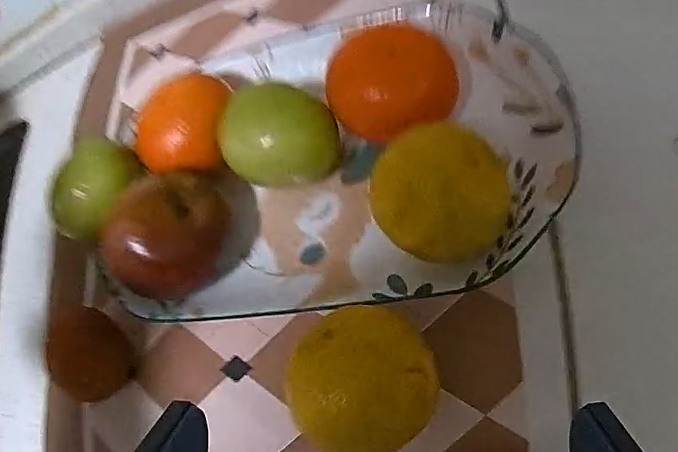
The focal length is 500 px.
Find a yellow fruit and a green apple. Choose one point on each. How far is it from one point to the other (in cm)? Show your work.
Yellow fruit: pixel (360, 372), depth ≈ 17.4 cm
Green apple: pixel (280, 137), depth ≈ 21.5 cm
Difference in the image plane ≈ 10.4 cm
Depth difference = 21.5 - 17.4 = 4.1 cm
Straight-line distance = √(difference in the image plane² + depth difference²) = √(10.4² + 4.1²) = 11.2 cm
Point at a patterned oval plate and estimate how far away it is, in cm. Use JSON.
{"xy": [302, 245], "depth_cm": 24.8}
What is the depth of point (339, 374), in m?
0.174
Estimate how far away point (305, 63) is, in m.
0.264
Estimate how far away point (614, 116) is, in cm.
22.9
